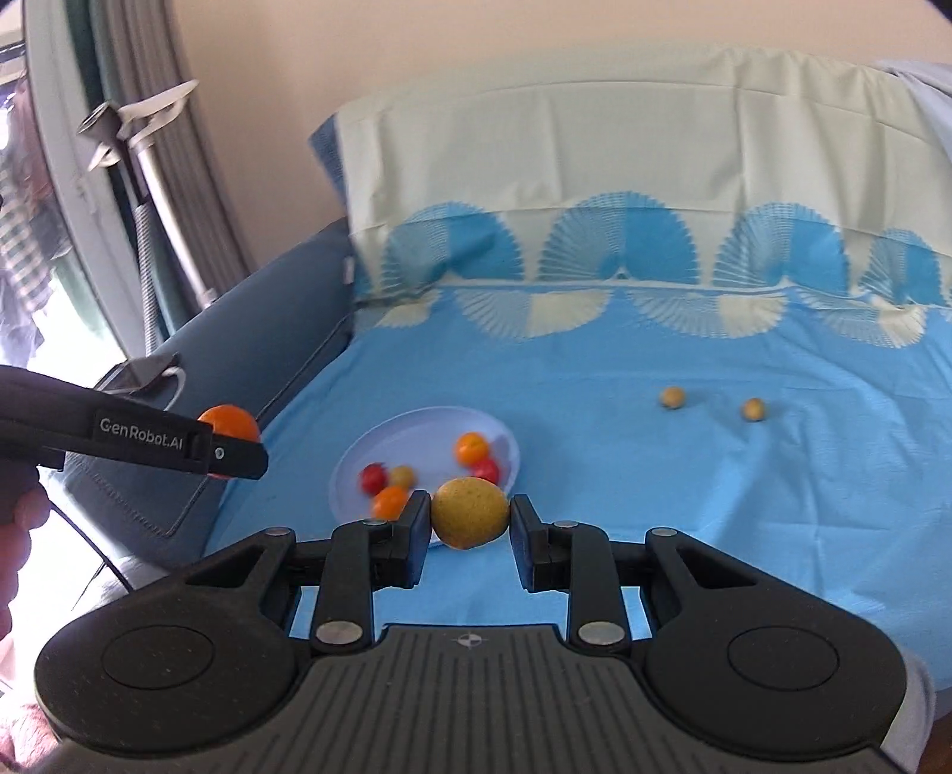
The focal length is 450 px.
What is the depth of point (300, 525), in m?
0.440
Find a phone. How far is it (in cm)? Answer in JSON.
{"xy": [137, 374], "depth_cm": 44.7}
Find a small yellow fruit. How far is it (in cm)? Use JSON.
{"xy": [470, 509], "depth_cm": 12.5}
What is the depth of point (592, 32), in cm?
56.4
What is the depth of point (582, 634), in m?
0.057
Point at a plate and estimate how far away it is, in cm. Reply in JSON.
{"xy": [417, 439], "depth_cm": 50.8}
